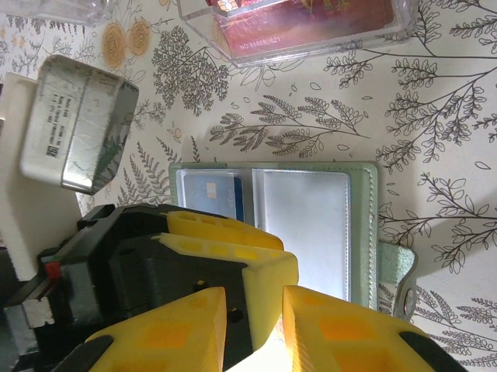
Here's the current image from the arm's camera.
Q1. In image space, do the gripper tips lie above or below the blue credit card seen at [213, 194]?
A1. below

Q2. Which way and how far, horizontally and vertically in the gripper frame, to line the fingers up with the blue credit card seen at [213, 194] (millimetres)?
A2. left by 26 mm and down by 22 mm

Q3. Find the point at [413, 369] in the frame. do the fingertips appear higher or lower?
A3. higher

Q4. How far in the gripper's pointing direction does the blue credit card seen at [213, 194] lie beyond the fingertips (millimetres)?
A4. approximately 119 mm

